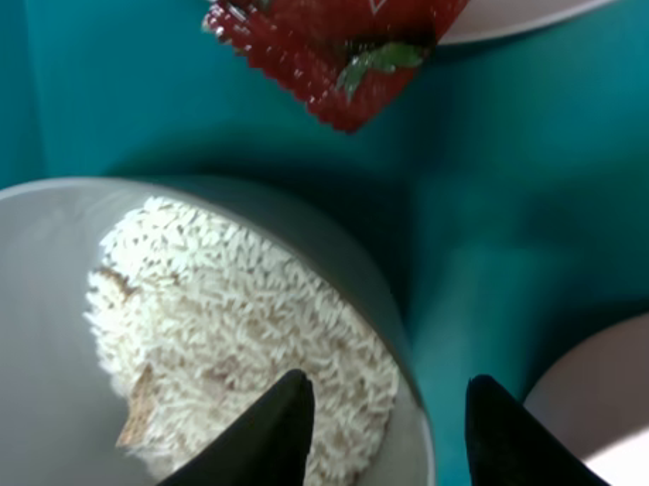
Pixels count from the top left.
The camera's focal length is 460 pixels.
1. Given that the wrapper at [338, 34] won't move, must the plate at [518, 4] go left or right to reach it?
left
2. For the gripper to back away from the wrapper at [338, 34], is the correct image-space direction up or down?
down
